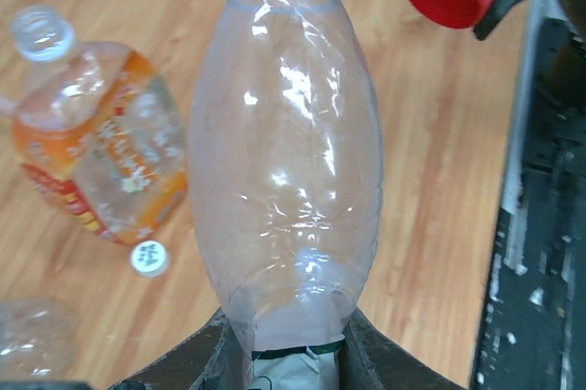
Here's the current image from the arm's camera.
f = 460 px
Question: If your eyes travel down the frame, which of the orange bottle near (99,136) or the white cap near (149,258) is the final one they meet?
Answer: The white cap

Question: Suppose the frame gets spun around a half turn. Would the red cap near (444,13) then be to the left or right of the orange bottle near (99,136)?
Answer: Left

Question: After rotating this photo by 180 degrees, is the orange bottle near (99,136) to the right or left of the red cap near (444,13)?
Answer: Right

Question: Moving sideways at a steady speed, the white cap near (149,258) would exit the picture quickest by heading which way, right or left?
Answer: Left

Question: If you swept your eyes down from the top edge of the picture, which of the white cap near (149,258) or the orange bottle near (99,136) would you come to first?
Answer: The orange bottle

